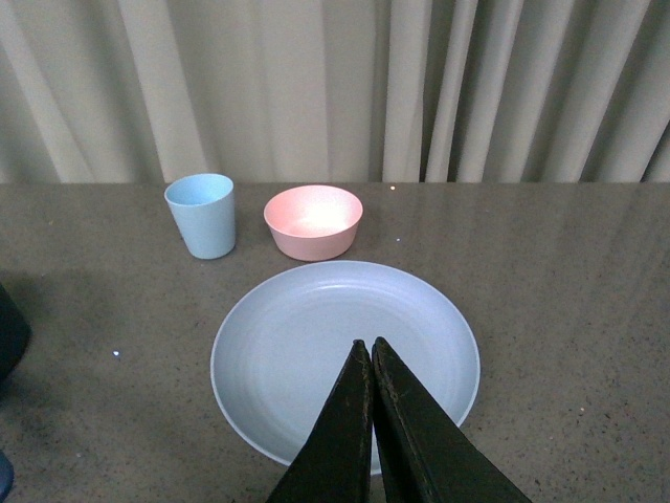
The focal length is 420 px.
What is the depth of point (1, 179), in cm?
69.2
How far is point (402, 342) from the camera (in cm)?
38.6
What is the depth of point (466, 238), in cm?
54.0
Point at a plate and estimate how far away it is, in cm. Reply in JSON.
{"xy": [283, 343], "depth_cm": 39.0}
